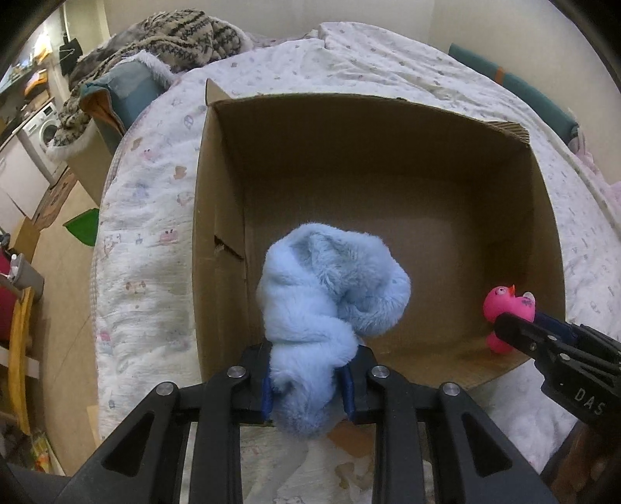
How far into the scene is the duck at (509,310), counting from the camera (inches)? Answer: I'd say 5 inches.
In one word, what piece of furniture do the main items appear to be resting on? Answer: Bed
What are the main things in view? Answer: Cardboard box, light blue fluffy item, pink bird-like toy, black robot grippers, patterned white sheet
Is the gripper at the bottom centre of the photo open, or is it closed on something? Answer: It is closed on a light blue fluffy item.
